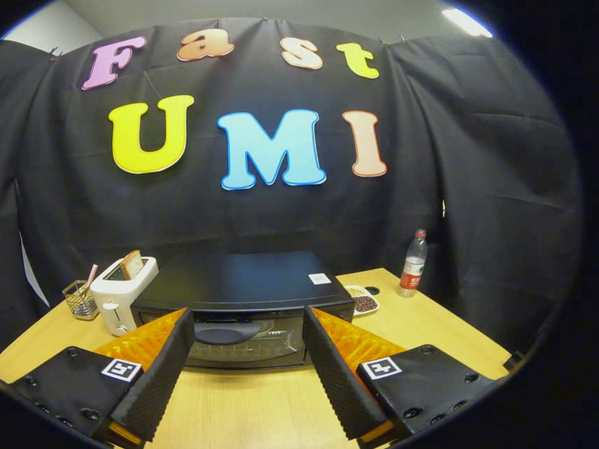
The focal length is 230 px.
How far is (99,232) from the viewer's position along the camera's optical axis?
1.944ft

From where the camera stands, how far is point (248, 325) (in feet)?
0.976

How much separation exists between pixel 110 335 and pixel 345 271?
851 millimetres

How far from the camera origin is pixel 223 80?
66.3cm

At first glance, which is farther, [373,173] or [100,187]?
[373,173]

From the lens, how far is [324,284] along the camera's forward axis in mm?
389

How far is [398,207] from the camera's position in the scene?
932 mm

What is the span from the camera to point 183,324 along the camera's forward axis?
115 millimetres

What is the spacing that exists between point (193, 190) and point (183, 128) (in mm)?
257

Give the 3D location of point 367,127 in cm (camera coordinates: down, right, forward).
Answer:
(-46.0, 30.6, 86.2)

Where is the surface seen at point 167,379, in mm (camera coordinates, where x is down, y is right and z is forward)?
(84, -55, 69)

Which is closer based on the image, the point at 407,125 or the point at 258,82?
the point at 258,82

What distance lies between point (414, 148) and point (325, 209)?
0.534 metres

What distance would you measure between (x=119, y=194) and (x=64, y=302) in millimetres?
476

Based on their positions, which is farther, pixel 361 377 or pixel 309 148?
pixel 309 148

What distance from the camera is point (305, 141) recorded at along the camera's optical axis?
789 millimetres

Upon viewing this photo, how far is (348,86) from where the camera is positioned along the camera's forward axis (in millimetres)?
818
